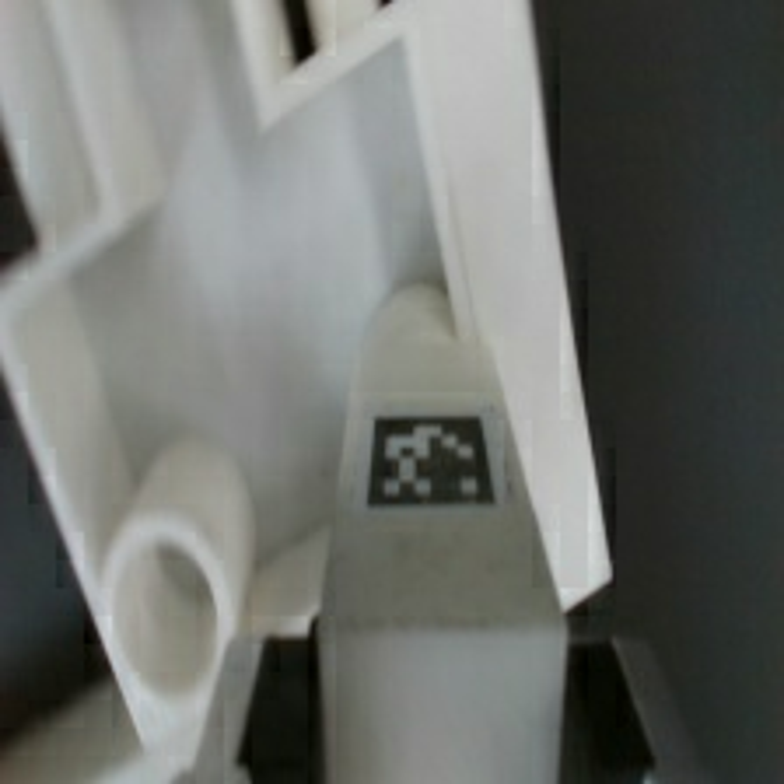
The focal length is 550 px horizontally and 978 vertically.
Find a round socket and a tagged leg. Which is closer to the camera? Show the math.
Round socket: pixel (166, 579), depth ≈ 16.2 cm
Tagged leg: pixel (435, 421), depth ≈ 9.2 cm
Depths: 9.2 < 16.2
Answer: tagged leg
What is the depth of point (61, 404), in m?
0.14
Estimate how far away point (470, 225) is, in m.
0.12
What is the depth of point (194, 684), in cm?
14.2
